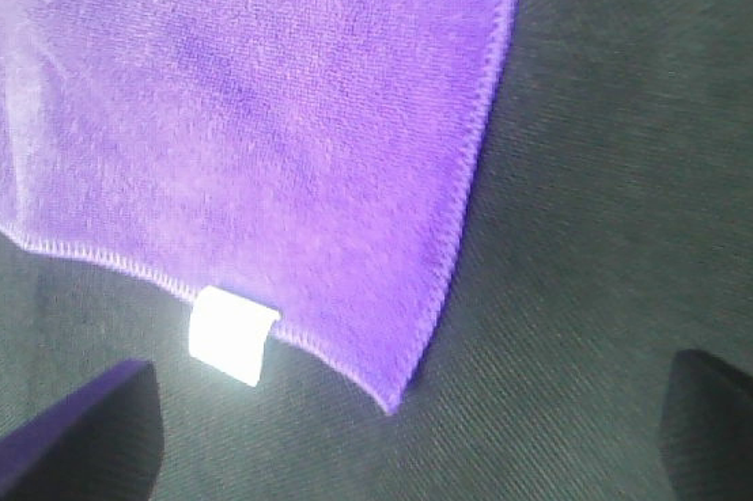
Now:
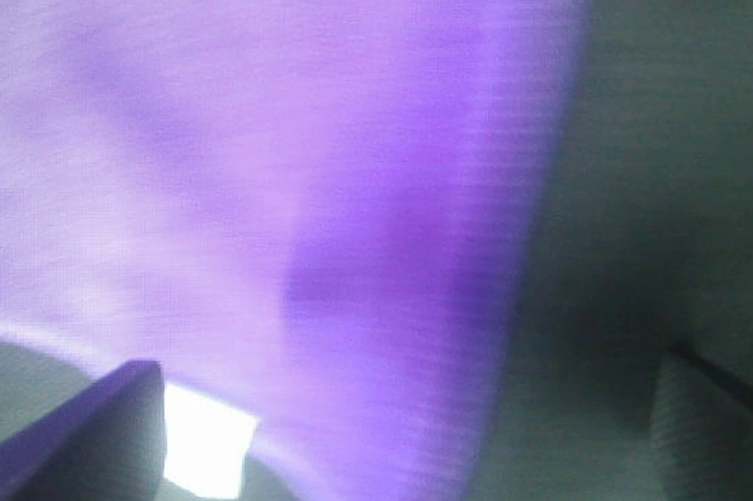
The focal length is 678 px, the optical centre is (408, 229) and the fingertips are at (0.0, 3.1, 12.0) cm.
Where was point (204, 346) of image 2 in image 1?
[245, 260]
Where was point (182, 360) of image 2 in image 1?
[228, 272]
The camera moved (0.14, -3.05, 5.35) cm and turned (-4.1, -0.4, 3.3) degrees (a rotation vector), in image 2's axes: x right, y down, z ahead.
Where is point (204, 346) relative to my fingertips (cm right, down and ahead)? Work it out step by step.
Same point in image 1: (245, 260)
Lens distortion: small
Corrected for the turn = (245, 260) rotated by (4.1, 0.4, -3.3) degrees = (251, 221)
Parallax in y = 221 - 346 = -125 px
Pixels from centre = 221 - 229 = -8 px
Depth = (focal length · move down - pixels from centre · move ahead) / parallax = (678 · (-3.05) - (-8) · 5.35) / (-125) = (-2067.9 - (-42.8)) / (-125) = -2025.1 / (-125) = 16.2 cm
Right of the camera = (x - centre x) · depth / focal length = (204 - 408) · 16.2 / 678 = -4.9 cm
Down from the camera = (y - centre y) · depth / focal length = (346 - 229) · 16.2 / 678 = 2.8 cm
Offset = (right, down, depth) - fingertips = (-4.9, 2.8, 16.2) - (0.0, 3.1, 12.0) = (-4.9, -0.3, 4.2) cm
Between the fingers? no
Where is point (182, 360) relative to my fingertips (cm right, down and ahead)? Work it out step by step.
Same point in image 1: (228, 272)
Lens distortion: small
Corrected for the turn = (228, 272) rotated by (4.1, 0.4, -3.3) degrees = (235, 234)
Parallax in y = 234 - 360 = -126 px
Pixels from centre = 234 - 229 = 5 px
Depth = (focal length · move down - pixels from centre · move ahead) / parallax = (678 · (-3.05) - 5 · 5.35) / (-126) = (-2067.9 - 26.75) / (-126) = -2094.65 / (-126) = 16.6 cm
Right of the camera = (x - centre x) · depth / focal length = (182 - 408) · 16.6 / 678 = -5.5 cm
Down from the camera = (y - centre y) · depth / focal length = (360 - 229) · 16.6 / 678 = 3.2 cm
Offset = (right, down, depth) - fingertips = (-5.5, 3.2, 16.6) - (0.0, 3.1, 12.0) = (-5.5, 0.1, 4.6) cm
Between the fingers? no
